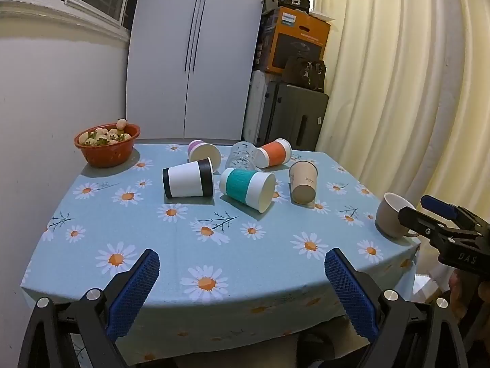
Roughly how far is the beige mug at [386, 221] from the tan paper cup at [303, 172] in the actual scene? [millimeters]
218 mm

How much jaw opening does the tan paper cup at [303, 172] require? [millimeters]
56 mm

